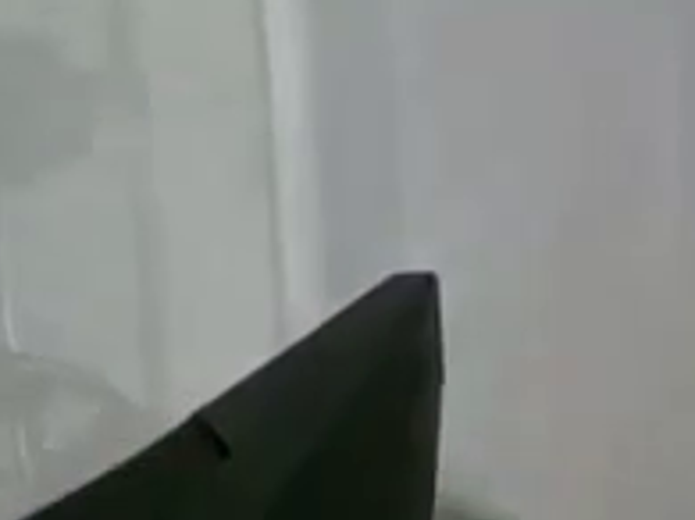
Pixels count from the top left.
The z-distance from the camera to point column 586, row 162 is 283 millimetres.
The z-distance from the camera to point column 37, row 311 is 238 millimetres.
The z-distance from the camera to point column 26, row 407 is 241 millimetres.
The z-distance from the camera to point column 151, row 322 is 247 millimetres.
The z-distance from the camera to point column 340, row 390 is 83 millimetres.
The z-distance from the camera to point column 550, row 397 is 292 millimetres.
